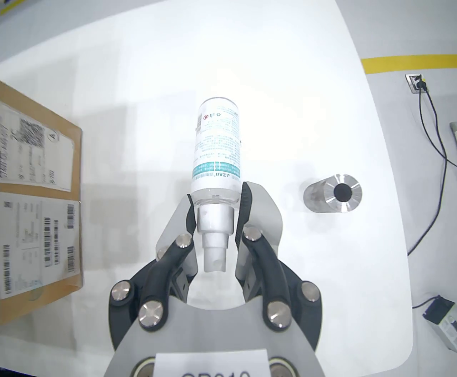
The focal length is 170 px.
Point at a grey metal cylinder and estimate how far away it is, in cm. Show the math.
Position in the image: (338, 192)
Edge pixels: (303, 194), (361, 192)
Span in pixels = sqrt((361 - 303)**2 + (194 - 192)**2) = 58 px
Actual span ~ 6.0 cm
Distance from the camera = focal length * actual span / span in pixels = 170 * 6.0 / 58 = 17.6 cm
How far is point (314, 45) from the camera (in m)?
0.24
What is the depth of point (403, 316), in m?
0.19
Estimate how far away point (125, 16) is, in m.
0.27
